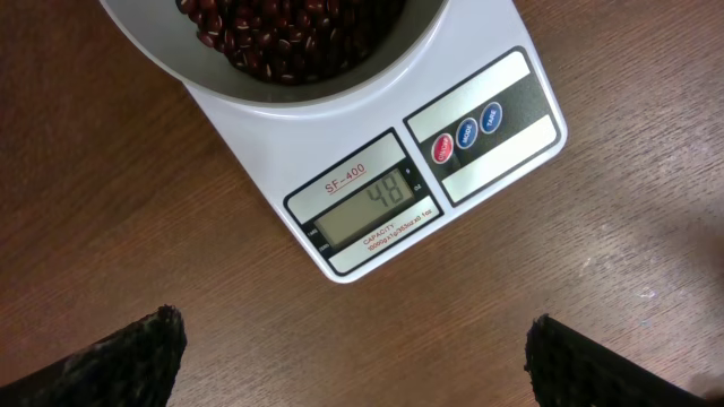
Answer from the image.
Need depth of the display @ <373, 213> from the camera. (Unit: mm) Leave out the unit. 197
Need depth of the scale @ <498, 170> from the camera. (Unit: mm) Leave out the unit. 196
Need depth of the round buttons @ <466, 127> from the camera. (Unit: mm) Leave out the unit. 188
Need depth of the point at <700, 294> from the camera. (Unit: mm) Leave out the unit. 232
